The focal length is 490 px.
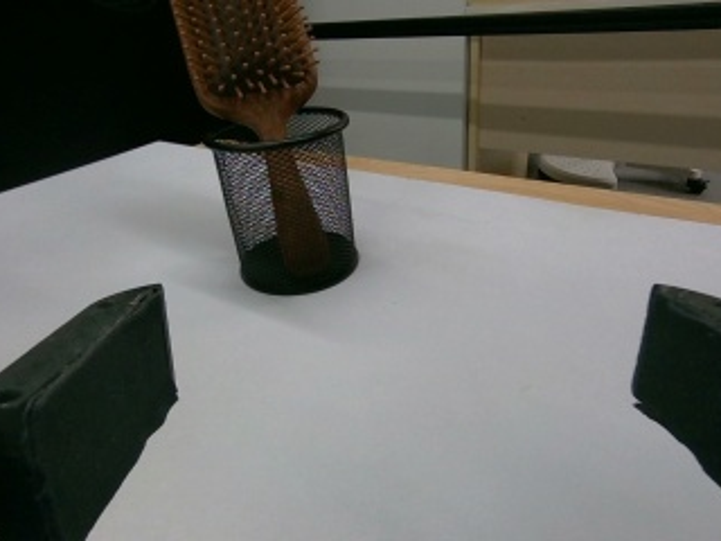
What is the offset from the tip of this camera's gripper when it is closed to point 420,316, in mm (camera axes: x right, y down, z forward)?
(27, 18, 173)

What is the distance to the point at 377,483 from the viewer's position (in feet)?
0.63

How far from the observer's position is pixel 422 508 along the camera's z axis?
0.594ft

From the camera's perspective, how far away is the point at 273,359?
0.26 m

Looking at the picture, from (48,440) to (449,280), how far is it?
277 millimetres

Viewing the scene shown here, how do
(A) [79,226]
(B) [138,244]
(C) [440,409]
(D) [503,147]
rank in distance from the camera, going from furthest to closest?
(D) [503,147] → (A) [79,226] → (B) [138,244] → (C) [440,409]

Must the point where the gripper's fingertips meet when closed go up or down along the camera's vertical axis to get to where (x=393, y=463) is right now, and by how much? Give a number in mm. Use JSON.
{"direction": "down", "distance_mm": 70}

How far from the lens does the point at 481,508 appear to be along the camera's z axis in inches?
7.06

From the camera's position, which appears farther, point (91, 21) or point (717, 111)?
point (717, 111)

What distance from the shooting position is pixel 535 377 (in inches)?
9.32

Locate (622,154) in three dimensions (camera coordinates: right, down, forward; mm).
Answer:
(713, -315, 1328)

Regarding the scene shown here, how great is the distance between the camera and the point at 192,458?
208 millimetres

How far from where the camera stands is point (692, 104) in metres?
1.18

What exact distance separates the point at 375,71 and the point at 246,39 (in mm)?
1366

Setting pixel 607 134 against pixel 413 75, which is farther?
pixel 413 75

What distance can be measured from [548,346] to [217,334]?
184 millimetres

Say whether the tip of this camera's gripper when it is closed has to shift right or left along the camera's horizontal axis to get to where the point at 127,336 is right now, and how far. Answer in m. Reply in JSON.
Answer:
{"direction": "left", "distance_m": 0.044}

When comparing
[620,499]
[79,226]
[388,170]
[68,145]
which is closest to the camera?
[620,499]

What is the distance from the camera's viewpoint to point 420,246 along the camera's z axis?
1.188 ft

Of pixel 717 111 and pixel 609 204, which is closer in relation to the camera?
pixel 609 204

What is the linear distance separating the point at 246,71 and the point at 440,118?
130.5cm

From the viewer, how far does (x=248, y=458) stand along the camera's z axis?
206 mm

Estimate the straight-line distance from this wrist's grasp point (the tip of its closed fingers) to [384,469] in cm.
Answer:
11.1

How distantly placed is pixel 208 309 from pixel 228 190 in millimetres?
76

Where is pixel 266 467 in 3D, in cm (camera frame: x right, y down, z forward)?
(-3.9, 8.2, 20.1)

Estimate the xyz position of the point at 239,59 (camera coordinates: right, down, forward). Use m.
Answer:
(-0.075, -0.132, 0.305)

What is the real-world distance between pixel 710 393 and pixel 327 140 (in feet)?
0.78
